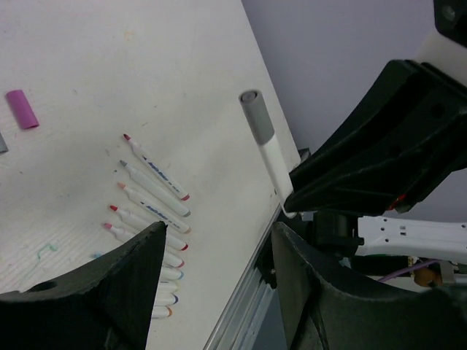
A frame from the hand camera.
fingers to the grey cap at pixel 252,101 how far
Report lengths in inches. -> 2.5 inches.
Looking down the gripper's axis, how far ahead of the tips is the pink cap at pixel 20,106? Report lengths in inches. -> 4.5 inches.
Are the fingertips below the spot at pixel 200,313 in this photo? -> No.
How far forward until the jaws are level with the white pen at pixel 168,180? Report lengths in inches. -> 5.9 inches.
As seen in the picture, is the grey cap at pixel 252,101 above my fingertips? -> Yes.
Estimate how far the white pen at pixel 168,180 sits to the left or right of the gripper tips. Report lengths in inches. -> I'd say 3.0 inches left.
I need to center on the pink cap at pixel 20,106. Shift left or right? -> Confirmed: left.
